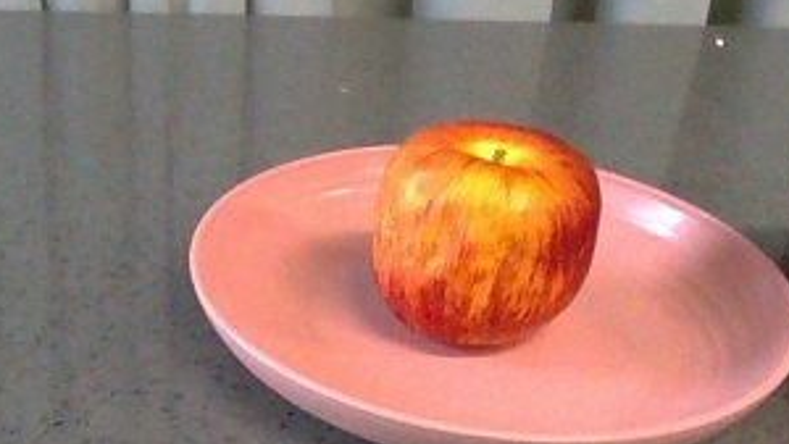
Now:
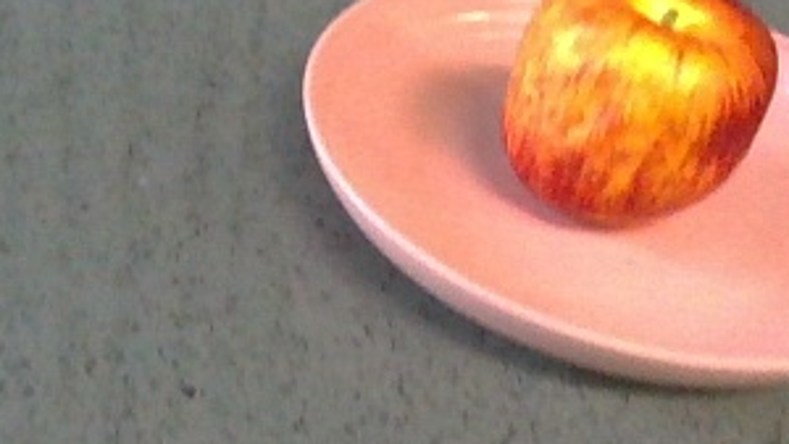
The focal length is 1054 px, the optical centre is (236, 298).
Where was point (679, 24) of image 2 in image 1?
[508, 160]
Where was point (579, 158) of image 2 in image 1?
[441, 286]
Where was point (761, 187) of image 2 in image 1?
[619, 302]
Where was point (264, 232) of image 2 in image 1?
[167, 392]
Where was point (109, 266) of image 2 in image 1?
[21, 437]
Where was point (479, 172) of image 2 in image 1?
[362, 318]
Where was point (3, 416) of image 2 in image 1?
out of view
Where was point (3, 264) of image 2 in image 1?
out of view
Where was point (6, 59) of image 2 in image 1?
out of view
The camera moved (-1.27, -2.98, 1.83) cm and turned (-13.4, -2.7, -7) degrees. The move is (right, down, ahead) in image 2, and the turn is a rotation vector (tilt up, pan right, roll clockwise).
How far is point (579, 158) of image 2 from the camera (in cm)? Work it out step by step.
Match in image 1: (441, 286)
Lens distortion: small
With the camera's turn undone = (441, 286) rotated by (13.4, 2.7, 7) degrees = (515, 63)
Parallax in y = 63 − 158 = -95 px
Pixels from centre = 63 − 298 = -235 px
Depth = (focal length × move down − pixels from centre × move ahead) ÷ parallax = (1054 × (-2.98) − (-235) × 1.83) ÷ (-95) = (-3140.92 − (-430.05)) ÷ (-95) = -2710.87 ÷ (-95) = 28.5 cm
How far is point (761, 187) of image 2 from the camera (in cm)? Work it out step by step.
Match in image 1: (619, 302)
Lens distortion: small
With the camera's turn undone = (619, 302) rotated by (13.4, 2.7, 7) degrees = (697, 102)
Parallax in y = 102 − 187 = -85 px
Pixels from centre = 102 − 298 = -196 px
Depth = (focal length × move down − pixels from centre × move ahead) ÷ parallax = (1054 × (-2.98) − (-196) × 1.83) ÷ (-85) = (-3140.92 − (-358.68)) ÷ (-85) = -2782.24 ÷ (-85) = 32.7 cm
